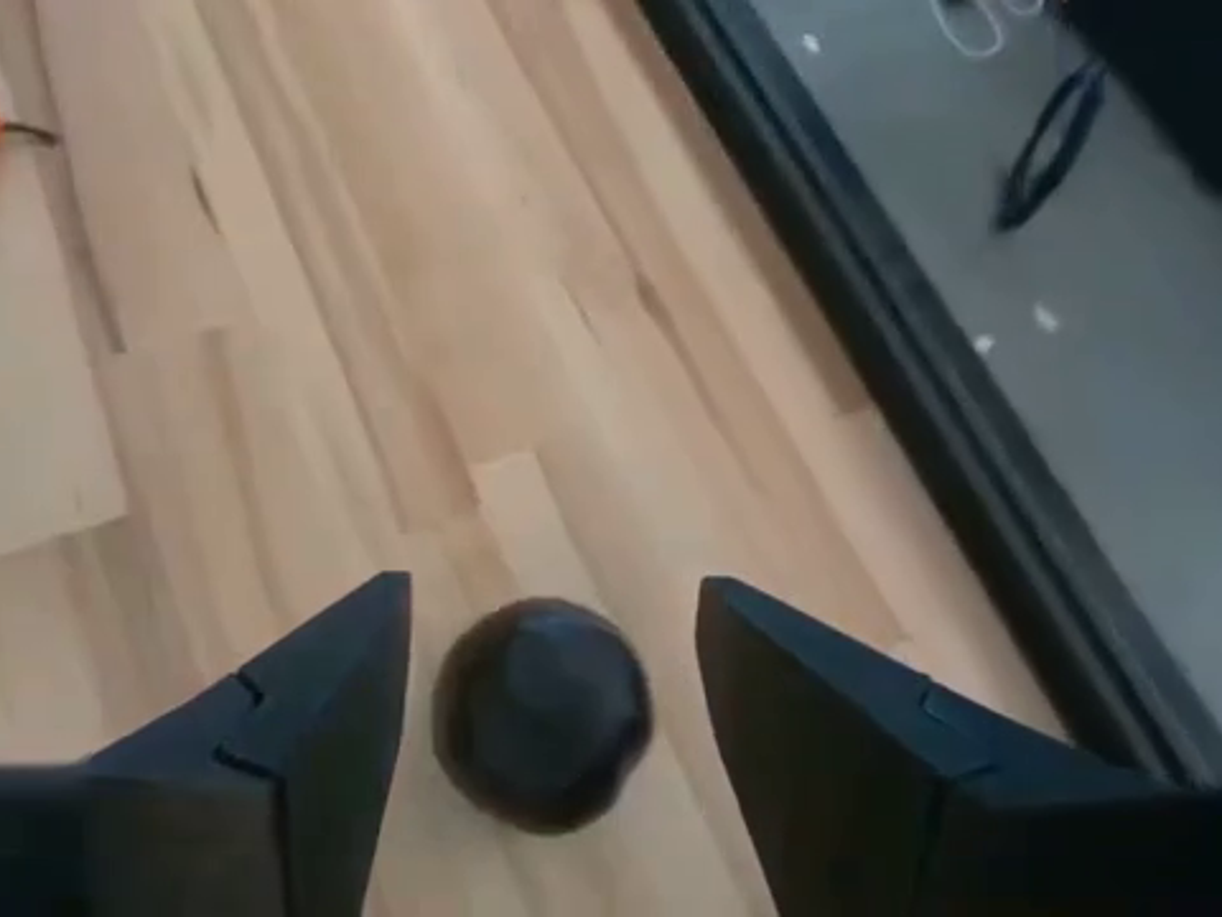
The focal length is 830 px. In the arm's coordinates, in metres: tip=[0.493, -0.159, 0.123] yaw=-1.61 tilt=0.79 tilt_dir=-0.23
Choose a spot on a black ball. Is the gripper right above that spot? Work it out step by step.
Black ball: at (543, 714)
Where the gripper would land: (457, 701)
Error right in the image ~ 0.019 m
Error up in the image ~ -0.004 m
Image right, in the arm's axes = (cos(yaw), sin(yaw)) = (cos(-1.61), sin(-1.61)) = (-0.039, -0.999)
Image up, in the arm's axes = (-sin(yaw), cos(yaw)) = (0.999, -0.039)
Move = error right * image right + error up * image up = 0.019 * (-0.039, -0.999) + (-0.004) * (0.999, -0.039) = (-0.005, -0.019) m
Goal = tip + move = (0.493, -0.159) + (-0.005, -0.019) = (0.488, -0.178) m
Length of the move = sqrt((-0.005)**2 + (-0.019)**2) = 0.01965 m
Lined up (within 0.02 m)? 0.01965 < 0.02, so yes
